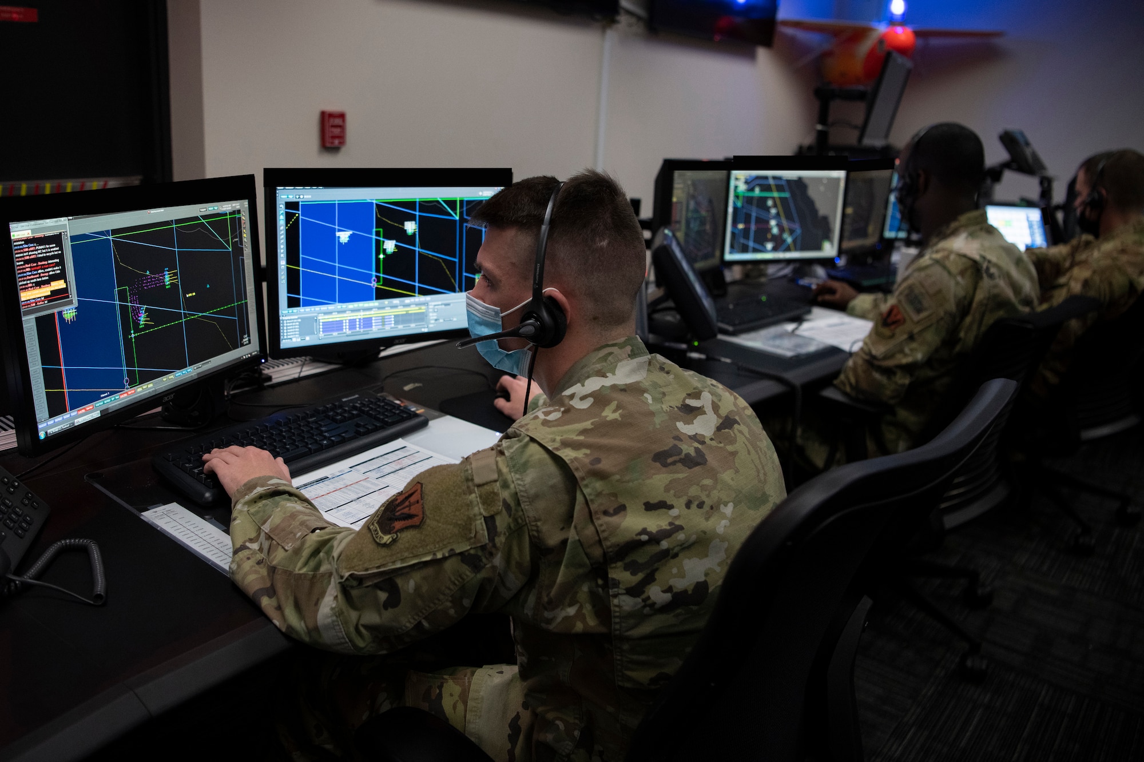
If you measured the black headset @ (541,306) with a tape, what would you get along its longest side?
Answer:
Looks like 0.23 metres.
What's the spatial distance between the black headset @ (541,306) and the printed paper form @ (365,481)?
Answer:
I'd say 0.40 metres.
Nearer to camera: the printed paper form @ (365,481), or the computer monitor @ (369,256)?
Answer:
I'd say the printed paper form.
